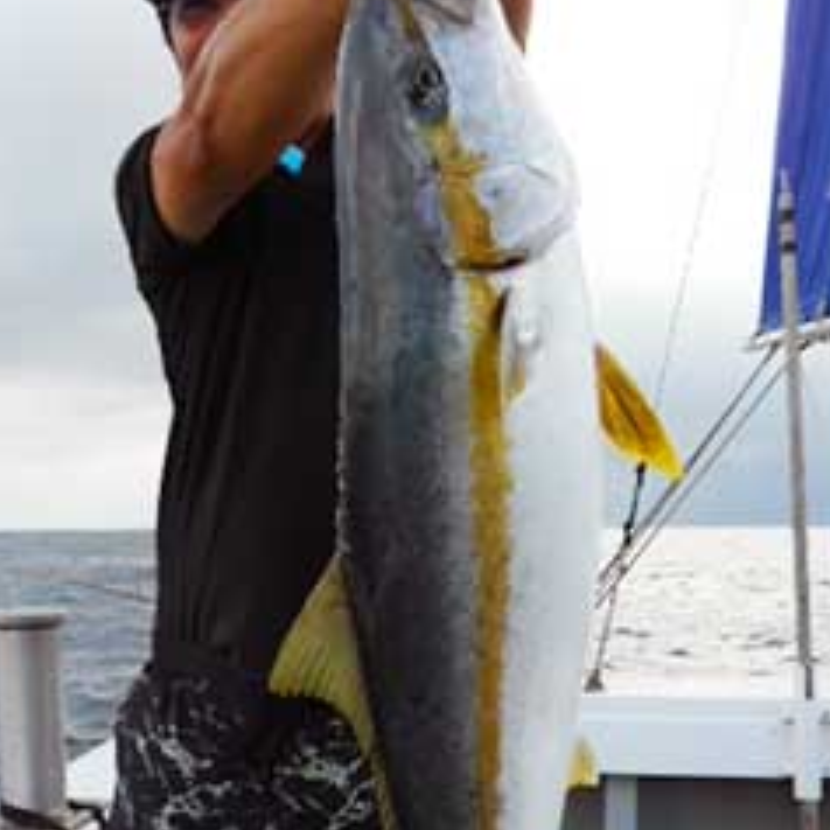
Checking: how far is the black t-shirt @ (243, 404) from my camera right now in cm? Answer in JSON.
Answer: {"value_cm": 176.6}
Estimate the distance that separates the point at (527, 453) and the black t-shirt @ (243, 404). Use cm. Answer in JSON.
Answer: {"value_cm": 70.4}
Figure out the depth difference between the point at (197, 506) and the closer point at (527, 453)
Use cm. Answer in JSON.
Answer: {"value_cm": 69.6}
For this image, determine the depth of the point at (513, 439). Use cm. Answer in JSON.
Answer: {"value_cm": 111.8}
